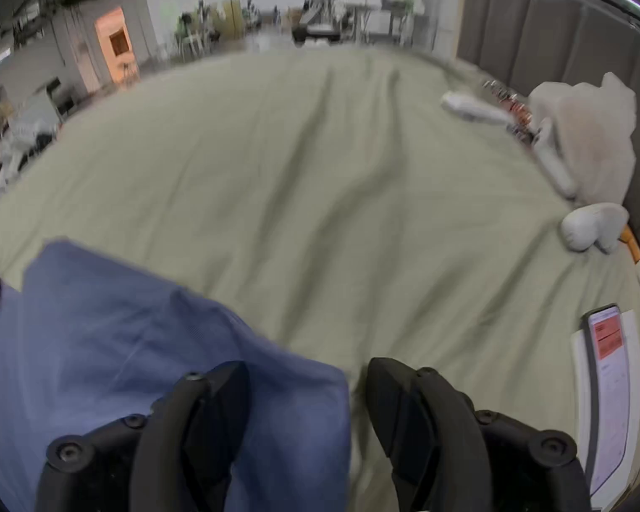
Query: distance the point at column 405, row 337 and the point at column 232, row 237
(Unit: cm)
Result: The distance is about 11.3 centimeters.
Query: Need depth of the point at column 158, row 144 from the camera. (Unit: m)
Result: 0.219 meters, roughly.
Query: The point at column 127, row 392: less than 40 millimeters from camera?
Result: nope
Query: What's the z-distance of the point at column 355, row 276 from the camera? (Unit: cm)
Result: Maybe 12.5 centimeters.
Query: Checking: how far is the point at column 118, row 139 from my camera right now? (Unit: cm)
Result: 25.1 centimeters or so.
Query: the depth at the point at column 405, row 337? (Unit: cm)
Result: The point at column 405, row 337 sits about 10.7 centimeters away.
